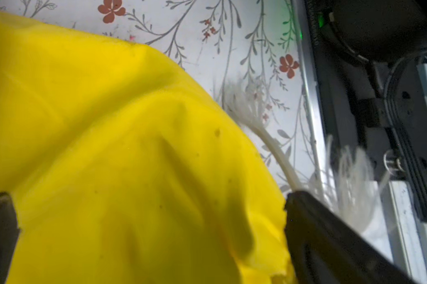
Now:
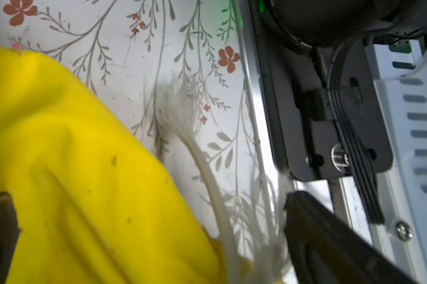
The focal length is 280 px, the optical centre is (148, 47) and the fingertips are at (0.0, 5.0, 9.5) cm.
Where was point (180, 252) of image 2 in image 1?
[266, 212]
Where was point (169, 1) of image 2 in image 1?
[236, 11]
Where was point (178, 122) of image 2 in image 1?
[248, 115]
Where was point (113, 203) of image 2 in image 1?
[217, 166]
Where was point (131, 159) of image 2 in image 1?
[231, 133]
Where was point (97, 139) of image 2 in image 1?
[204, 114]
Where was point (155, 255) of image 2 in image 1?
[249, 211]
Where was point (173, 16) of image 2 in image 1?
[239, 25]
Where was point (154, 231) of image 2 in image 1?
[248, 192]
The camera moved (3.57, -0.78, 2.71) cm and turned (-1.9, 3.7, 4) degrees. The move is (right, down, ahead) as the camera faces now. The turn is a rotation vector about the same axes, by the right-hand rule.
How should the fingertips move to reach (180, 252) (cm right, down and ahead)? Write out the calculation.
Match in image 1: (266, 212)
Lens distortion: small
Corrected for the turn = (266, 212) rotated by (1.9, -3.7, -4) degrees = (254, 188)
Disparity in x = 254 - 180 = 74 px
Pixels from centre = 254 - 148 = 106 px
Depth = (focal length × move right - pixels from centre × move ahead) / disparity = (280 × 3.57 - 106 × 2.71) / 74 = (999.6 - 287.26) / 74 = 712.34 / 74 = 9.6 cm
Right of the camera ≈ 1.1 cm
Down from the camera ≈ 6.7 cm
Offset = (right, down, depth) - fingertips = (1.1, 6.7, 9.6) - (0.0, 5.0, 9.5) = (1.1, 1.7, 0.1) cm
Between the fingers? maybe
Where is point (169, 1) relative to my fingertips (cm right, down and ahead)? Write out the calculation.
Match in image 1: (236, 11)
Lens distortion: small
Corrected for the turn = (236, 11) rotated by (1.9, -3.7, -4) degrees = (214, -3)
Disparity in x = 214 - 169 = 45 px
Pixels from centre = 214 - 148 = 66 px
Depth = (focal length × move right - pixels from centre × move ahead) / disparity = (280 × 3.57 - 66 × 2.71) / 45 = (999.6 - 178.86) / 45 = 820.74 / 45 = 18.2 cm
Right of the camera ≈ 1.4 cm
Down from the camera ≈ -2.8 cm
Offset = (right, down, depth) - fingertips = (1.4, -2.8, 18.2) - (0.0, 5.0, 9.5) = (1.4, -7.8, 8.7) cm
Between the fingers? no
